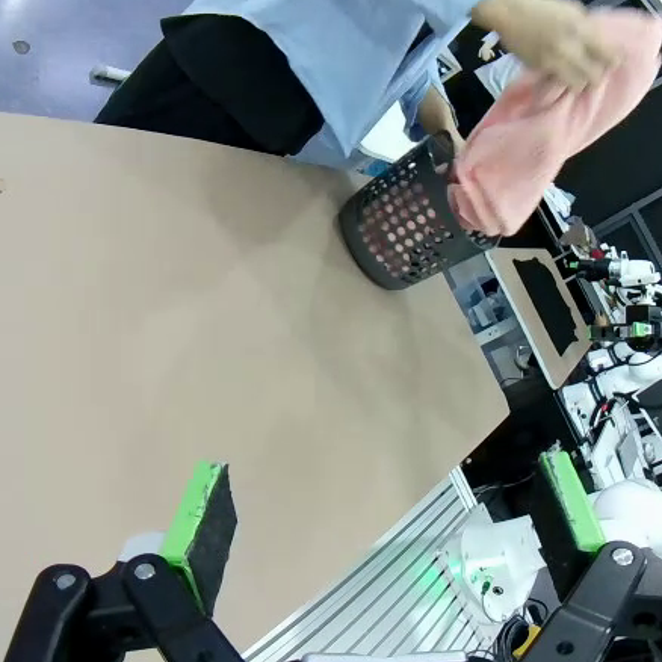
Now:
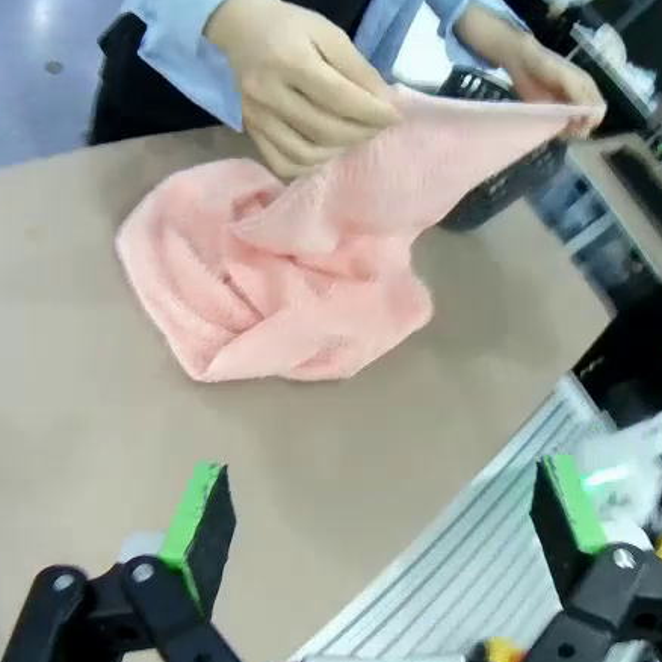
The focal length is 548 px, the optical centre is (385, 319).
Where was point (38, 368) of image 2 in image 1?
out of view
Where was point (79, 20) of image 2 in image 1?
[61, 8]
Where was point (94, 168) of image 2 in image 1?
[74, 140]
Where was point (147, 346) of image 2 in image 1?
[93, 332]
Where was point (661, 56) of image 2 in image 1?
[582, 182]
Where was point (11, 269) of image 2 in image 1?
out of view
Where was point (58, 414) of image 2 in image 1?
out of view
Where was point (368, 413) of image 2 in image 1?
[292, 451]
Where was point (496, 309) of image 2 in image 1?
[414, 379]
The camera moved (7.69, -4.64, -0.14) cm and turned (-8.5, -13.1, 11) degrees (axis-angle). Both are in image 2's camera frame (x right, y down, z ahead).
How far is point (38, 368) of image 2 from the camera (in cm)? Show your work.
In image 1: out of view, so can't triangulate
Estimated depth: about 43.4 cm
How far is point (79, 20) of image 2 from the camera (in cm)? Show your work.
In image 1: (61, 8)
Lens distortion: too large to triangulate
Estimated depth: about 183.0 cm
